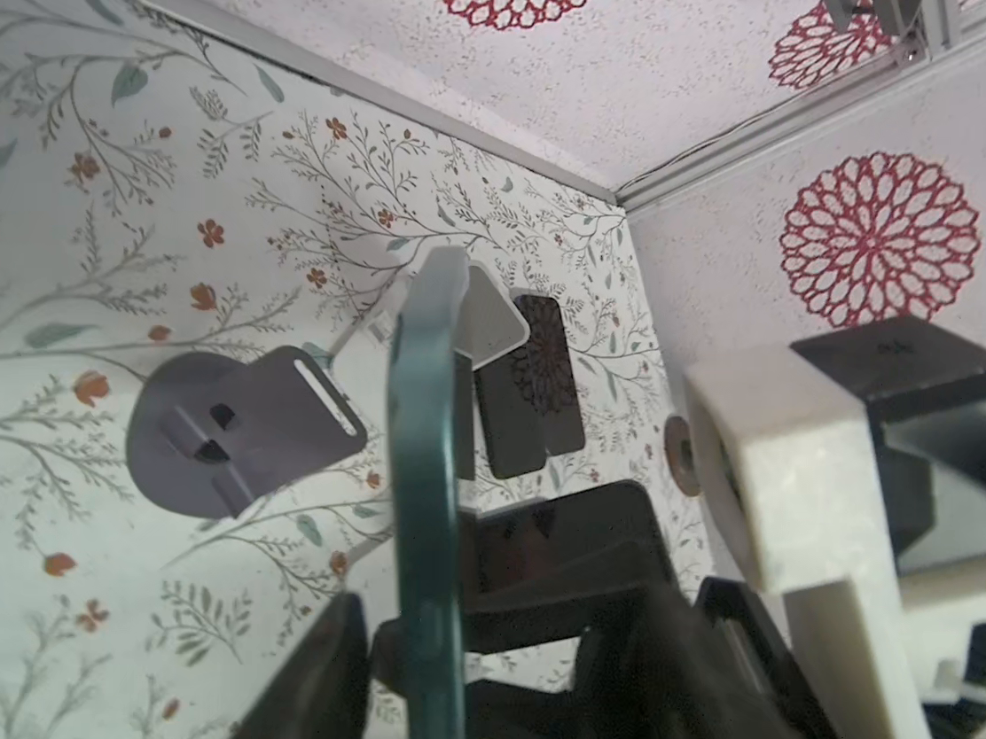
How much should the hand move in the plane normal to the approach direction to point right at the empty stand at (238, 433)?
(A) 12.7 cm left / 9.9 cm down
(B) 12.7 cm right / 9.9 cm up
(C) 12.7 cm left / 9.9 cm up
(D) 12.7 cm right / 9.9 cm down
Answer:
A
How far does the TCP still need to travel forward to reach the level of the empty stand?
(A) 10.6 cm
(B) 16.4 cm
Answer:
B
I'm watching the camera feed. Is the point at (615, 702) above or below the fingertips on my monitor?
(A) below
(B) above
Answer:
A
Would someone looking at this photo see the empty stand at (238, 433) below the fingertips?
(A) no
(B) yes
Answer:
A
